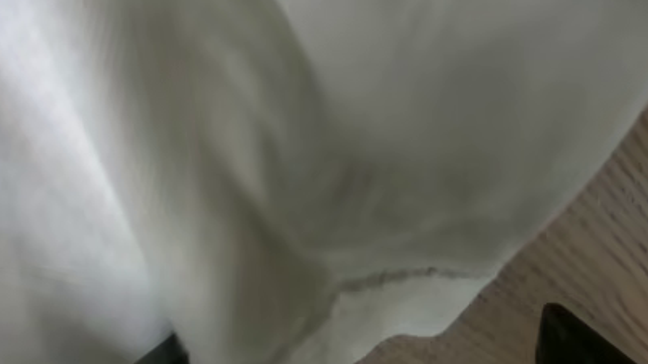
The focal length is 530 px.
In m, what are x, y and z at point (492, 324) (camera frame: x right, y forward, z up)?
(0.043, 0.130, -0.036)

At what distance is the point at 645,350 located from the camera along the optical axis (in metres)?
0.139

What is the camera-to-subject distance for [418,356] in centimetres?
13.6

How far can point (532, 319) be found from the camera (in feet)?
0.426

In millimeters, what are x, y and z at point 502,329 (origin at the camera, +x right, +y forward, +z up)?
(46, 132, -38)

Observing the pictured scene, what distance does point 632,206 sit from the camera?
0.363 feet

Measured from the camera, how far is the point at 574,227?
0.114 m

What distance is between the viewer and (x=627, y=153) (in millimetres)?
103

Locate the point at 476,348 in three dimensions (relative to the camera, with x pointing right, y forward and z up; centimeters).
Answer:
(4.0, 13.5, -4.3)

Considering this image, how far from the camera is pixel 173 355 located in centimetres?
7.7

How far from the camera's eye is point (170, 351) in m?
0.078

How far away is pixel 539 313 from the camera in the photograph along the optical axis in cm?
12.9
